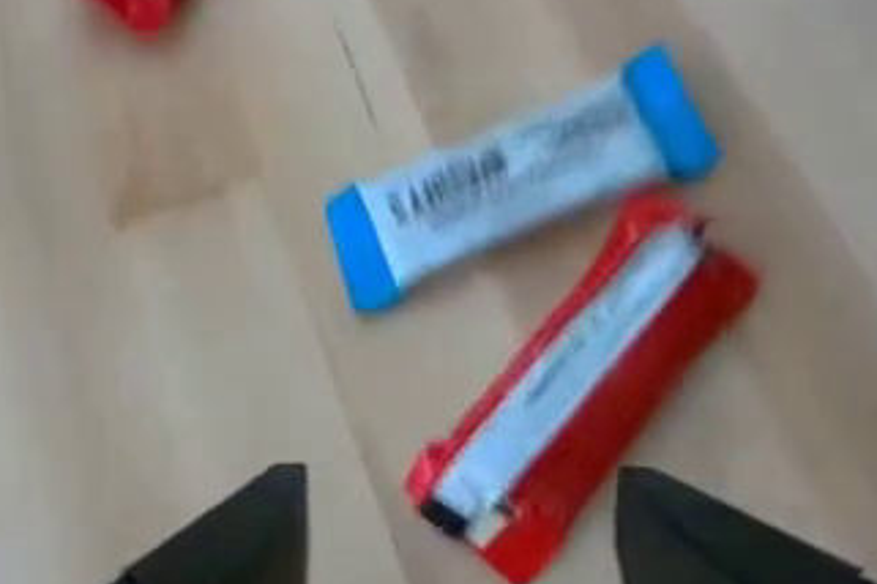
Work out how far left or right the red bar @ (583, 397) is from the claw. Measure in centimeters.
right by 3.2 centimeters
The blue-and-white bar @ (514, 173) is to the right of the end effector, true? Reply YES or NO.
YES
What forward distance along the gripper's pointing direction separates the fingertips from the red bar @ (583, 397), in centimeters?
8.0 centimeters
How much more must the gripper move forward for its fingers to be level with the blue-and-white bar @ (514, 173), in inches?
4.7 inches
